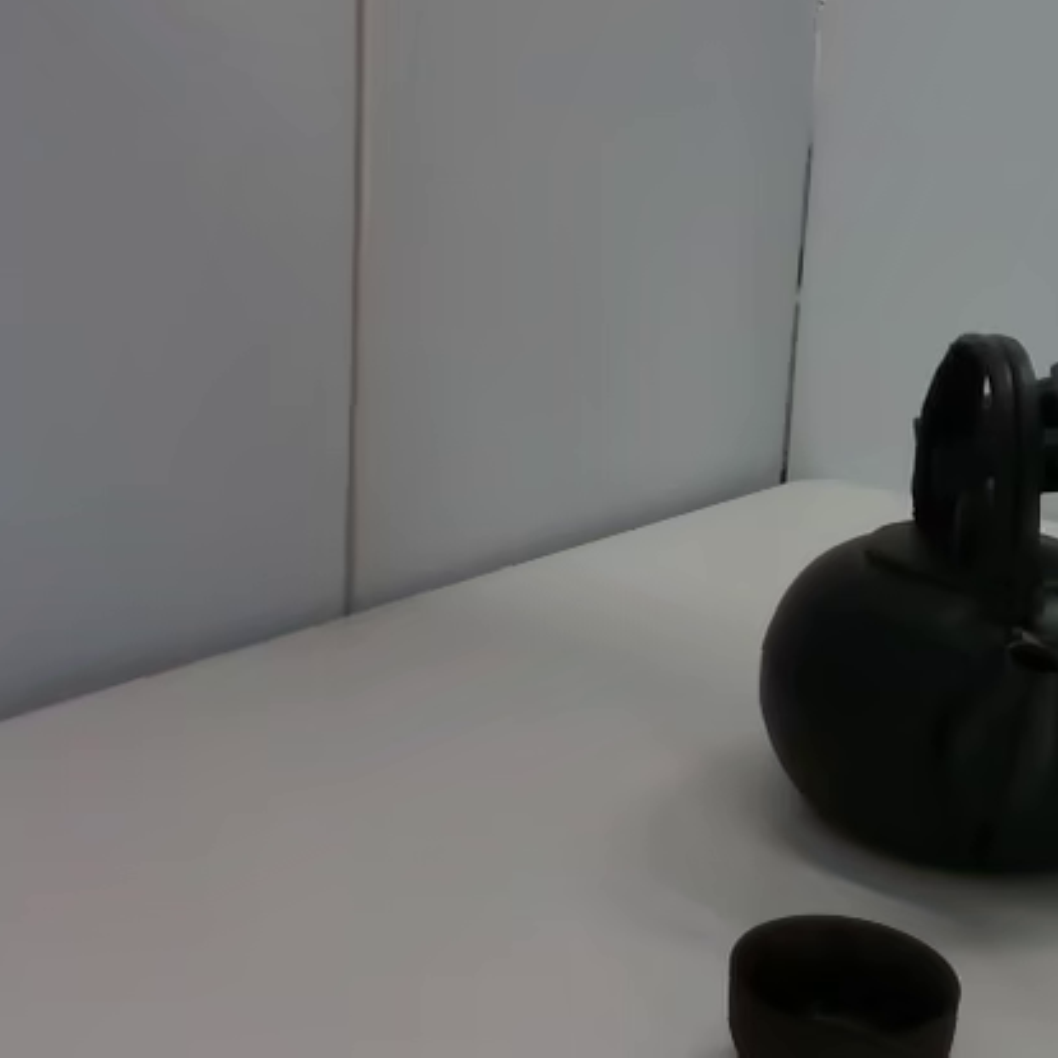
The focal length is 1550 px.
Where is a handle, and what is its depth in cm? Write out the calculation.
Location: (977, 434)
Opposite edges: (974, 581), (981, 336)
Span in pixels = sqrt((981 - 974)^2 + (581 - 336)^2) = 245 px
Physical span ≈ 7.3 cm
Depth = focal length * physical span / span in pixels = 1550 * 7.3 / 245 = 46.2 cm
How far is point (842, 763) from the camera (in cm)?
45.2
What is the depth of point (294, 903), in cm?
42.5
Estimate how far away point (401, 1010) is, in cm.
37.6
